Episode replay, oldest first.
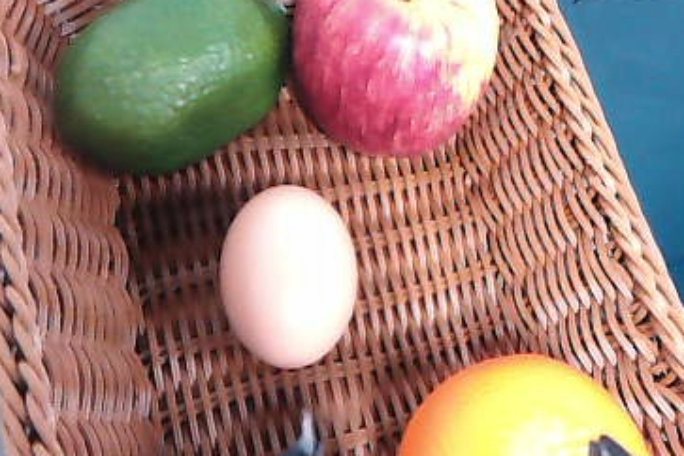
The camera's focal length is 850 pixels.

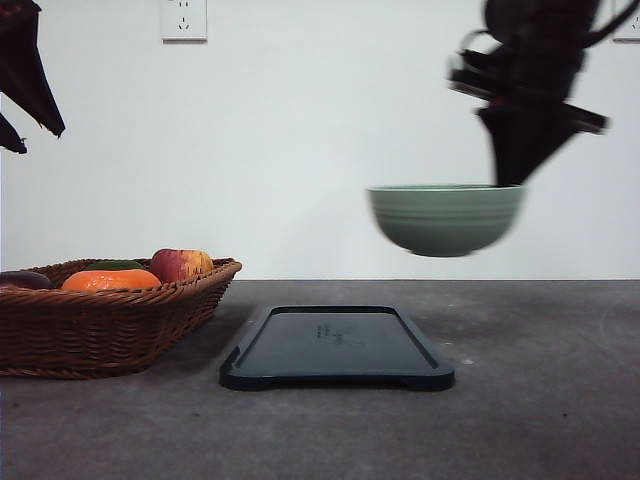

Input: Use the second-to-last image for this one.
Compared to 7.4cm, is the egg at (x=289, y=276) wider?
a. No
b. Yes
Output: a. No
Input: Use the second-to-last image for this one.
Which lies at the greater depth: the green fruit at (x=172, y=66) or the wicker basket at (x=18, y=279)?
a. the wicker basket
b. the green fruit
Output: b. the green fruit
